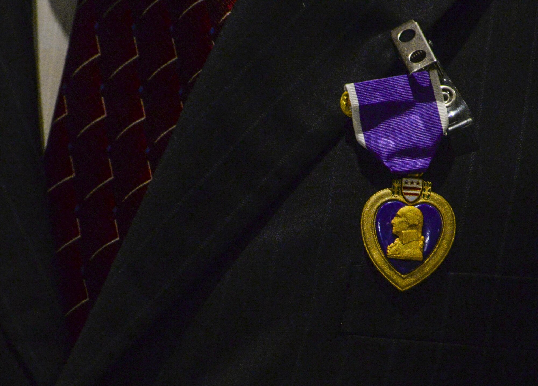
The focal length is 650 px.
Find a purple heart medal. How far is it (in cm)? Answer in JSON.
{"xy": [409, 154], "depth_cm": 24.3}
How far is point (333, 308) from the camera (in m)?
0.254
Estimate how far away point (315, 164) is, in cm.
25.5
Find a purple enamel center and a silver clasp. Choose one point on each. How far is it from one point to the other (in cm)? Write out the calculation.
Purple enamel center: at (390, 237), depth: about 24.5 cm
Silver clasp: at (428, 60), depth: about 23.3 cm
Difference in the image plane: about 6.5 cm
Depth difference = 24.5 - 23.3 = 1.2 cm
Straight-line distance = sqrt(difference in the image plane^2 + depth difference^2) = sqrt(6.5^2 + 1.2^2) = 6.6 cm
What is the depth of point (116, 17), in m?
0.289
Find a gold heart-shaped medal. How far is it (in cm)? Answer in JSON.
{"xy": [407, 231], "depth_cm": 24.4}
